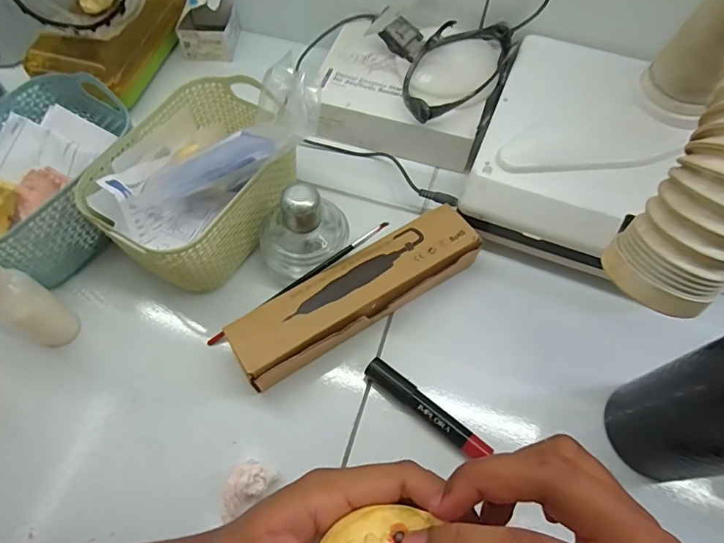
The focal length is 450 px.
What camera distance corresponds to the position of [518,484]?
0.169m

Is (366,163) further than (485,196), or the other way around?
(366,163)

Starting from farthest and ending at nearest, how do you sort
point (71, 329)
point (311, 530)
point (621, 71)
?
1. point (621, 71)
2. point (71, 329)
3. point (311, 530)

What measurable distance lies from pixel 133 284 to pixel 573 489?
36.7 cm

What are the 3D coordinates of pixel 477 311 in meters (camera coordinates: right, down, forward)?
(0.100, 0.036, 0.396)

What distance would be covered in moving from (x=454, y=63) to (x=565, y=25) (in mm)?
105

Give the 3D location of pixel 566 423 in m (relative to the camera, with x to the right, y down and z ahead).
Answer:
(0.158, 0.118, 0.348)

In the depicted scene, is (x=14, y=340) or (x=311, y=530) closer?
(x=311, y=530)

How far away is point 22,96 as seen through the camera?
0.394m

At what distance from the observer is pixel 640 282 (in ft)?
0.852

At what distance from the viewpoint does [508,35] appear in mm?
449

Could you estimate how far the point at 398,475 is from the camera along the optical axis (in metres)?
0.203

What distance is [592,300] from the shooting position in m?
0.398

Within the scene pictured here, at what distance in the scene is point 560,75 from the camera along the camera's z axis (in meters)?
0.436

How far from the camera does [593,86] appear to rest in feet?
1.405

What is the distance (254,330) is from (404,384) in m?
0.121

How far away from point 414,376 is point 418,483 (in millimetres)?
167

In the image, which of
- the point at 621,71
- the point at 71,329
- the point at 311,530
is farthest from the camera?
the point at 621,71

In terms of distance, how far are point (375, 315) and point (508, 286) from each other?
0.424 feet

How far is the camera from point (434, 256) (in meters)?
0.365

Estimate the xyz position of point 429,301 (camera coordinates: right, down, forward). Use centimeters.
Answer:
(5.9, 2.7, 39.5)

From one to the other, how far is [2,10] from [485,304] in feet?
1.886

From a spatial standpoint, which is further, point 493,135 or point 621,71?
point 621,71
